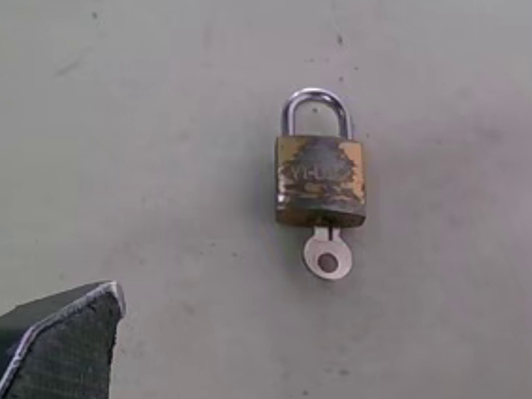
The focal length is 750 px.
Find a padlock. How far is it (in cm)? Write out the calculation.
Location: (322, 166)
Endpoints: (277, 159), (363, 159)
Apparent size = 363 - 277 = 86 px
Physical size ~ 2.4 cm
Distance from the camera = focal length * physical size / apparent size = 750 * 2.4 / 86 = 20.9 cm
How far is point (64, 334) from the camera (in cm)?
8.1
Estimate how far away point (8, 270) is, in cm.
18.5
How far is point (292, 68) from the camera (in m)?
0.226
